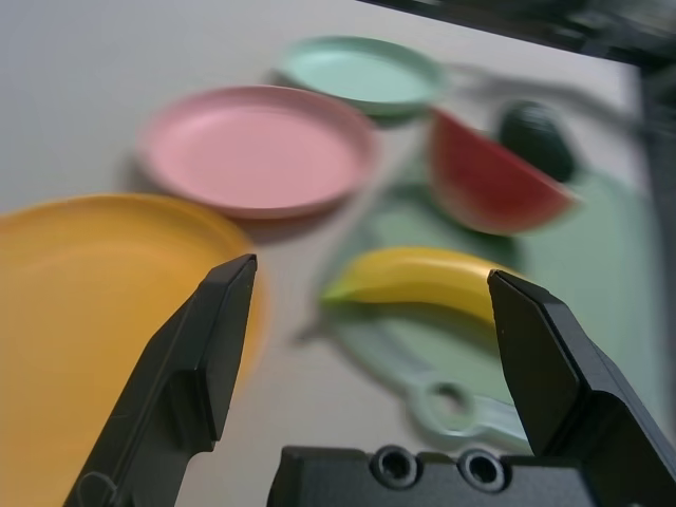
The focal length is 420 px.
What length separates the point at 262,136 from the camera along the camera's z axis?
15.40 inches

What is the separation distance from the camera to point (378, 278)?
25.4 centimetres

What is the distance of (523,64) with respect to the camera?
56.5 centimetres

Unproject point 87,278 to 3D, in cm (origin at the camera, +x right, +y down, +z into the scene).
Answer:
(-15.6, 1.4, 25.7)

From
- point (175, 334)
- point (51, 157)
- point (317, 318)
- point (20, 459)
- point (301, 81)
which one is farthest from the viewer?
point (301, 81)

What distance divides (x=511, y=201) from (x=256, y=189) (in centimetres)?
19.5

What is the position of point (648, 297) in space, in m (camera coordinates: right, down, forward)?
(0.221, 0.029, 0.295)

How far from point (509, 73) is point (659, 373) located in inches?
16.67

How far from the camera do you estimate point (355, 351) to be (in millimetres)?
248

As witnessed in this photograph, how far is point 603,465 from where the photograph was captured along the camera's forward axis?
0.260ft

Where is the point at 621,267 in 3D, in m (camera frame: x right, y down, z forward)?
(0.214, 0.009, 0.313)

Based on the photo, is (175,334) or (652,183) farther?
(652,183)

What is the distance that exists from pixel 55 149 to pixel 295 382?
292mm

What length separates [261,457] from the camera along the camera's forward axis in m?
0.197

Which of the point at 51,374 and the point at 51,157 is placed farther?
the point at 51,157

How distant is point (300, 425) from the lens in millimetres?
210

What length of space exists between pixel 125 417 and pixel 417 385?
0.189 m

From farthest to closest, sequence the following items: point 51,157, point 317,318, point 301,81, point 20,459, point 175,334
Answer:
1. point 301,81
2. point 51,157
3. point 317,318
4. point 20,459
5. point 175,334

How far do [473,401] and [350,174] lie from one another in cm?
20.9

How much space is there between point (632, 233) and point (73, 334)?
1.339 ft

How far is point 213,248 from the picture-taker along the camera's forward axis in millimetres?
284

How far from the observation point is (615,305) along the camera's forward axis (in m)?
0.288

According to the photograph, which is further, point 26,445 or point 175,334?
point 26,445
